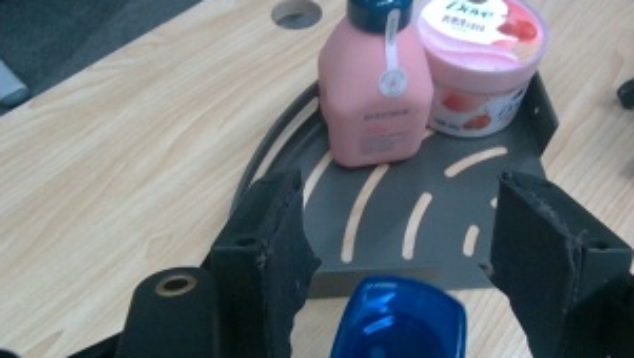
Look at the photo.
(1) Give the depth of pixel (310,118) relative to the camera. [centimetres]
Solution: 36.3 centimetres or so.
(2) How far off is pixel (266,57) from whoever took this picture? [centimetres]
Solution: It's 42.1 centimetres away.
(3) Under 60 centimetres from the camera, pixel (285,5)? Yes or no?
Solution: Yes
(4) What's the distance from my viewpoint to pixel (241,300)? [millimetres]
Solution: Around 77 millimetres.
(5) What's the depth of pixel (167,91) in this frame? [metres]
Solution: 0.402 metres or so.
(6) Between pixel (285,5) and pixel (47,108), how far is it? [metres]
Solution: Roughly 0.236 metres in a straight line.
